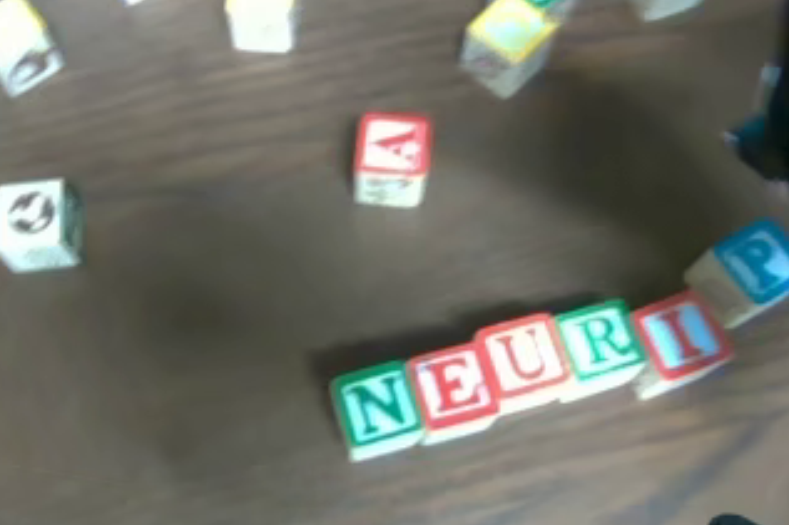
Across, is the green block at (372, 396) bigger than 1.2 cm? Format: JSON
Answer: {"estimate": true}
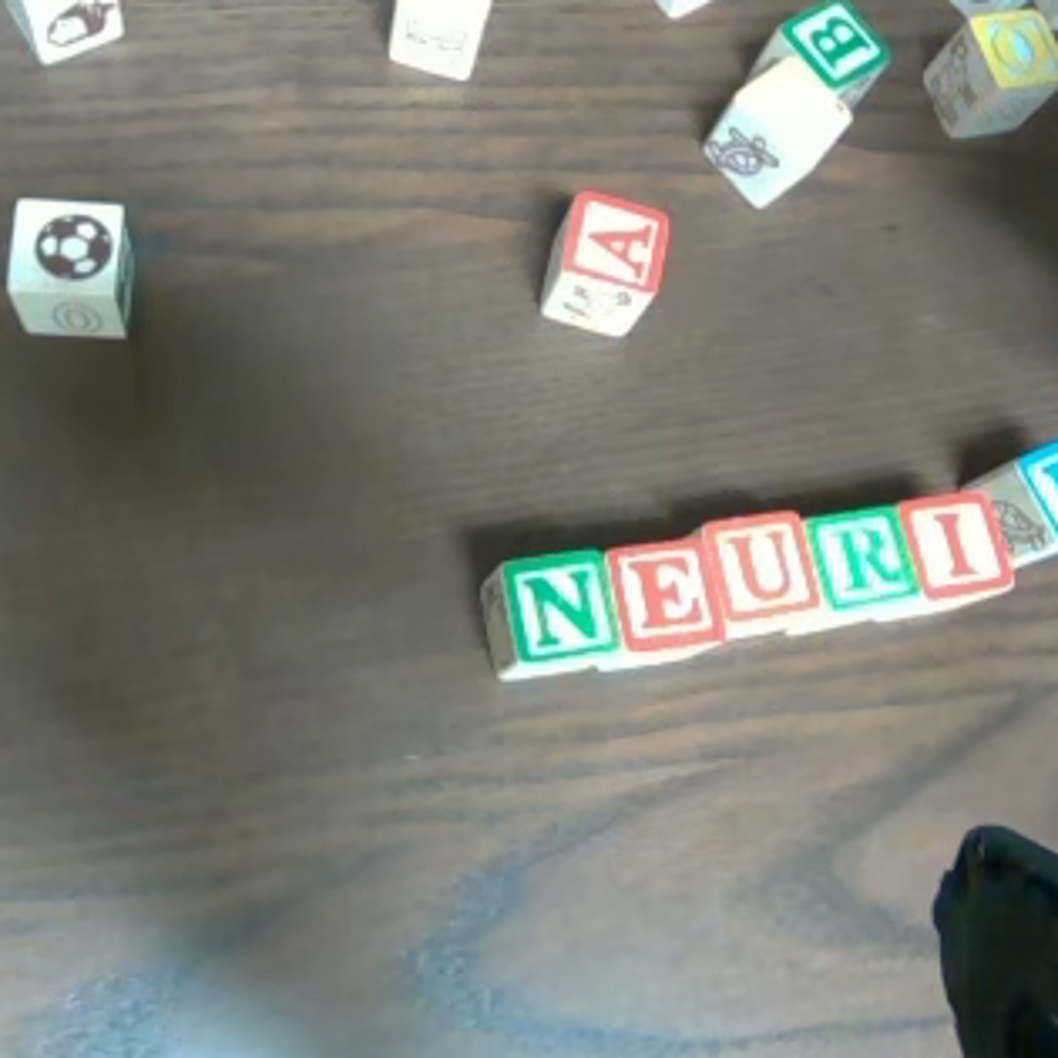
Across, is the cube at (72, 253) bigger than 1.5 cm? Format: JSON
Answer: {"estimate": true}
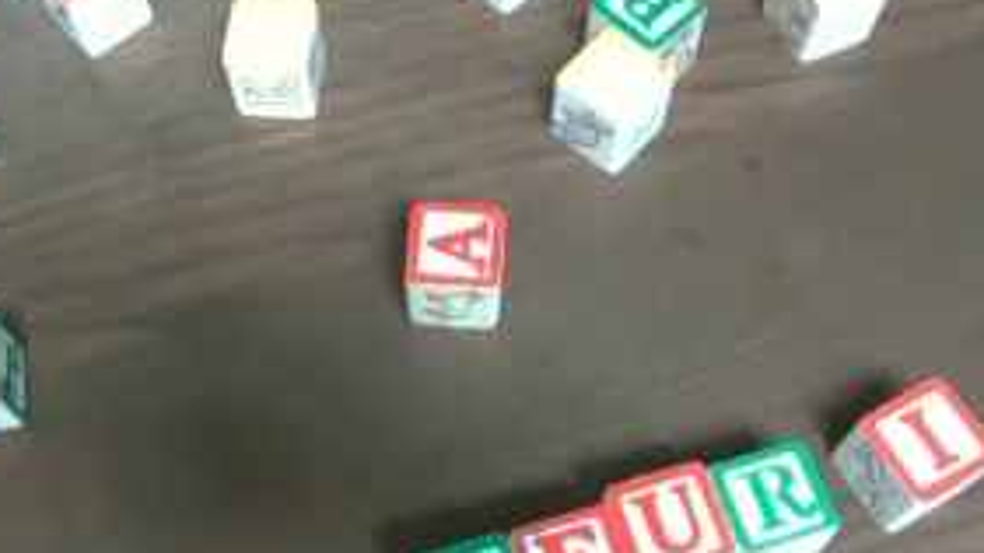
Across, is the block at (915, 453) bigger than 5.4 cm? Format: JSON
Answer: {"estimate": false}
